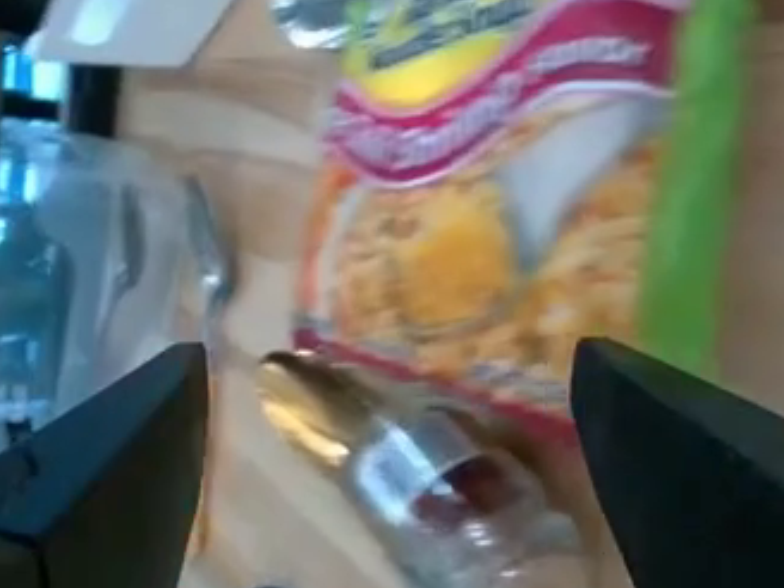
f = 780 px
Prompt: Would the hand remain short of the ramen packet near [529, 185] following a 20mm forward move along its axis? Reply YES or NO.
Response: YES.

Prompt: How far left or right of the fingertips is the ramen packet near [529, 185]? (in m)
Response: Right by 0.026m.

